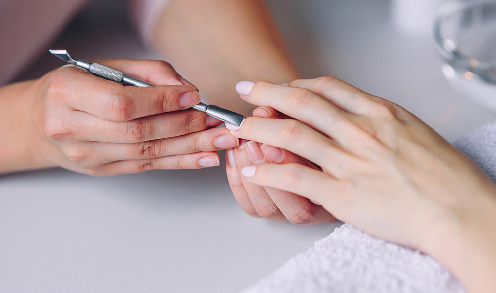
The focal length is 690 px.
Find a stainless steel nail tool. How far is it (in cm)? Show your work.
Pixel: (140, 83)
Edge pixels: (48, 50), (241, 120)
Span in the image = √((241 − 48)² + (120 − 50)²) = 205 px
True span ≈ 13.0 cm
Depth = focal length × true span / span in the image = 690 × 13.0 / 205 = 43.8 cm
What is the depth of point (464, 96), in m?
0.55
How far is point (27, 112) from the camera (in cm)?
47.3
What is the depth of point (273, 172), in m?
0.41
